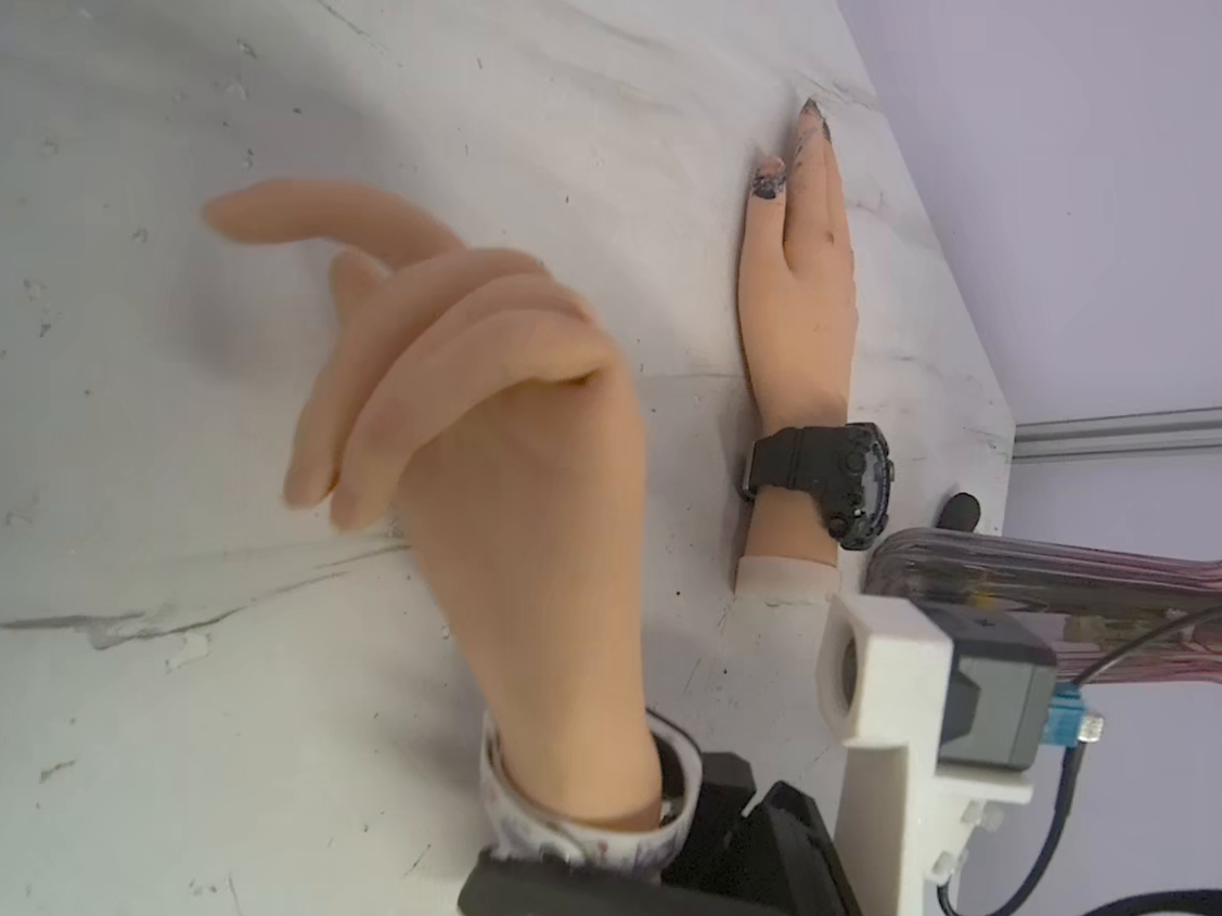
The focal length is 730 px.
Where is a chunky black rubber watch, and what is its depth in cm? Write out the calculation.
Pixel: (820, 482)
Opposite edges: (751, 456), (890, 495)
Apparent size = sqrt((890 - 751)^2 + (495 - 456)^2) = 144 px
Real size: about 6.6 cm
Depth = focal length * real size / apparent size = 730 * 6.6 / 144 = 33.5 cm
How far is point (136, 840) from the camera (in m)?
0.17
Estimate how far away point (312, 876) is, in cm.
20.3
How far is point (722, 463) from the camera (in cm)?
35.8
